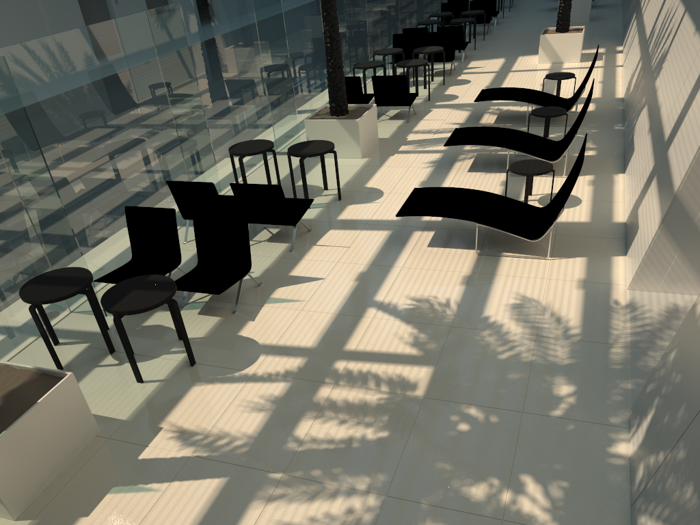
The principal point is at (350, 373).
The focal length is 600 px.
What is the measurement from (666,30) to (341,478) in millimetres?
9072

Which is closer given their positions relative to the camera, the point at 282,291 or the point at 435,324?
the point at 435,324

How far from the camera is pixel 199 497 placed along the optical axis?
4439 millimetres

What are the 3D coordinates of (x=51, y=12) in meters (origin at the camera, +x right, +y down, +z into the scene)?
(-9.92, -11.99, 19.81)

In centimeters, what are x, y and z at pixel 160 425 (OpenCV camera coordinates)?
(-163, 45, 514)

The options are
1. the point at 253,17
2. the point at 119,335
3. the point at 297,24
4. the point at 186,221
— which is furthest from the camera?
the point at 297,24

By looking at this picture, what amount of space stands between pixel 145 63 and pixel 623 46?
13239 mm

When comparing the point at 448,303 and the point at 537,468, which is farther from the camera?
the point at 448,303

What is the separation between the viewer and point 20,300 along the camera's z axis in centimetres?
623

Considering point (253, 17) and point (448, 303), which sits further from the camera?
point (253, 17)

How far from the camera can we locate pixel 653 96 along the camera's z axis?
836 centimetres

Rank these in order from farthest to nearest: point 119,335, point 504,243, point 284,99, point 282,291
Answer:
point 284,99 > point 504,243 > point 282,291 > point 119,335

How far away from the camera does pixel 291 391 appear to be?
17.6 feet

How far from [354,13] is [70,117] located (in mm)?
9472

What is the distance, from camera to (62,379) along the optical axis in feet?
15.4

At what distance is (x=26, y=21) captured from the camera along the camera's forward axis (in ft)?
62.4

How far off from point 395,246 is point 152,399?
11.9 ft

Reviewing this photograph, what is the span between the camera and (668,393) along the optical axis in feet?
13.1

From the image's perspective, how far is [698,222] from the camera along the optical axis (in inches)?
220

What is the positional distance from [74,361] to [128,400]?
1.06m

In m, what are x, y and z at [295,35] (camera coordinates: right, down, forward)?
(-1.01, -6.30, 11.11)

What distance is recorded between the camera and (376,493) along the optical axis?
432cm

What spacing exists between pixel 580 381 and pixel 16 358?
556 cm
